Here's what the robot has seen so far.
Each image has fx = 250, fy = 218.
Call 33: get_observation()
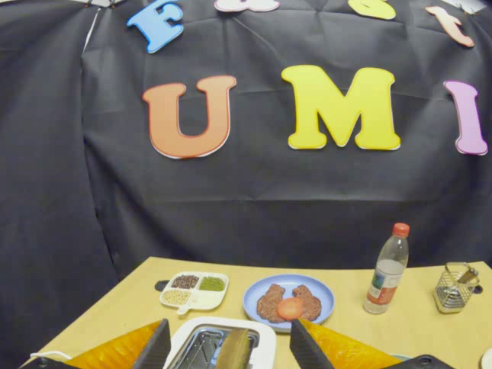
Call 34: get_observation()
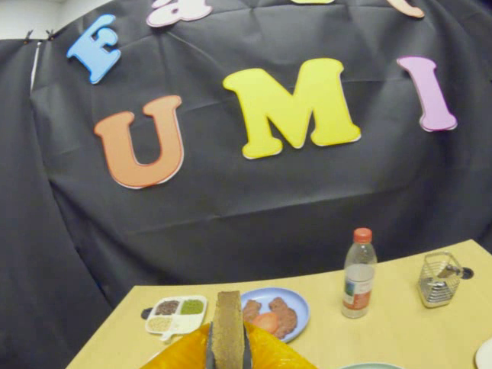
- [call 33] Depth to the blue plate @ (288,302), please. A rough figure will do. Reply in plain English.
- Looks like 19 inches.
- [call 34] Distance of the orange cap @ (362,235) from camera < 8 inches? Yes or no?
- No
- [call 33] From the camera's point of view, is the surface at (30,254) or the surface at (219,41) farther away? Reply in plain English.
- The surface at (219,41) sits farther back.
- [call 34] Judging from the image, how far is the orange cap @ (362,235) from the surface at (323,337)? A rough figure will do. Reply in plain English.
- Estimated: 10 inches.
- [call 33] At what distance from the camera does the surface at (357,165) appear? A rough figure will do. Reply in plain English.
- That's 29 inches.
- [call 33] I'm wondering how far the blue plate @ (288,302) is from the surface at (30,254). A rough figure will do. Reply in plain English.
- Looks like 32 inches.
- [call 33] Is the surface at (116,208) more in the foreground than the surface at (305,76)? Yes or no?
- No
